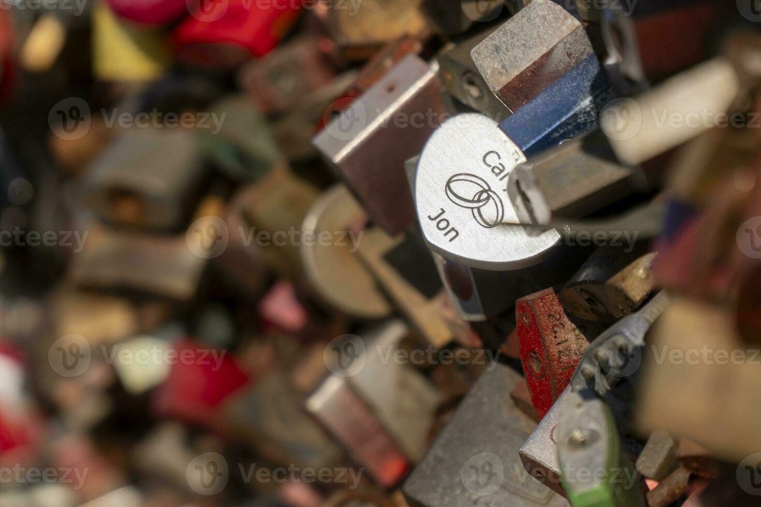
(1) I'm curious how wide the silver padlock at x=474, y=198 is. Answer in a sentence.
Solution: To grasp the silver padlock at x=474, y=198, the gripper must open about 3.8 cm.
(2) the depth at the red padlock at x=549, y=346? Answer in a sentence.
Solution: Looking through the camera, the red padlock at x=549, y=346 is about 27.3 cm away.
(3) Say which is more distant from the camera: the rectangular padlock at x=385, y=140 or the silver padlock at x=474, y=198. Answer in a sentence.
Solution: In terms of distance to the camera, between the rectangular padlock at x=385, y=140 and the silver padlock at x=474, y=198 the larger belongs to the rectangular padlock.
